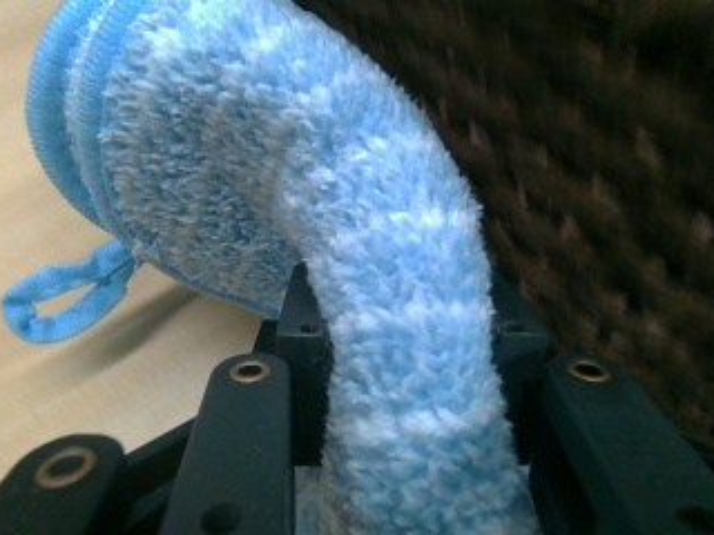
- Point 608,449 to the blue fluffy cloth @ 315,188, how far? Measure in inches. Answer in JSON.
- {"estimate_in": 2.1}
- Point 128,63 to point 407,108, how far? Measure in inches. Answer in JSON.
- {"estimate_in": 1.9}
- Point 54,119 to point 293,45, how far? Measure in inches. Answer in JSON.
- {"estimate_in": 2.0}
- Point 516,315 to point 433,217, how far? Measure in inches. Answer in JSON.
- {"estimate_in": 0.9}
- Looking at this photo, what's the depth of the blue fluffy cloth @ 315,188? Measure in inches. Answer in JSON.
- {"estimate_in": 3.0}
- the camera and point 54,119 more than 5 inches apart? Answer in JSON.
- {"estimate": false}
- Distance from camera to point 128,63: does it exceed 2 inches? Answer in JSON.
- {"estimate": true}
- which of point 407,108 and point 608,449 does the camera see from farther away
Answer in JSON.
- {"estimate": "point 407,108"}
